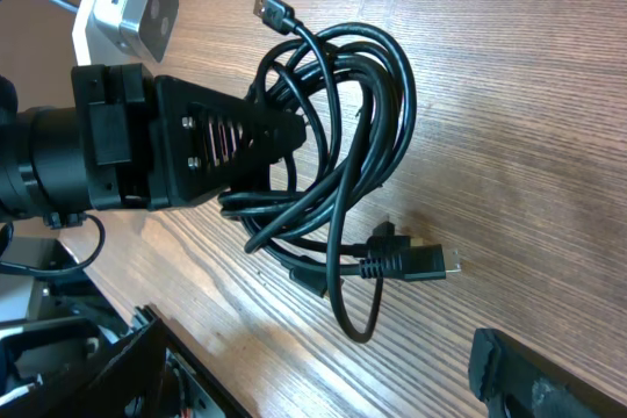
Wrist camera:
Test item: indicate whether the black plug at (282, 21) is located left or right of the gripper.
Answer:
left
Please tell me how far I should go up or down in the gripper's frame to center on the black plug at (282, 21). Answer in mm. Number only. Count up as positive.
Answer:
79
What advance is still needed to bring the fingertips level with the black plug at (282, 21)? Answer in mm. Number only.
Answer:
146
